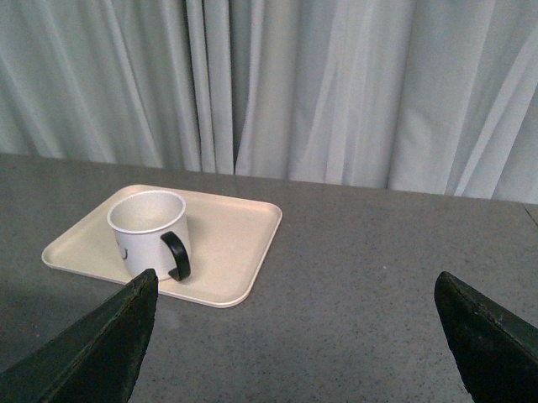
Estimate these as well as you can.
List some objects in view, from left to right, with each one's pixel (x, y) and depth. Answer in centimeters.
white mug: [150, 227]; 46.7 cm
beige tray: [231, 238]; 50.5 cm
white curtain: [437, 96]; 48.9 cm

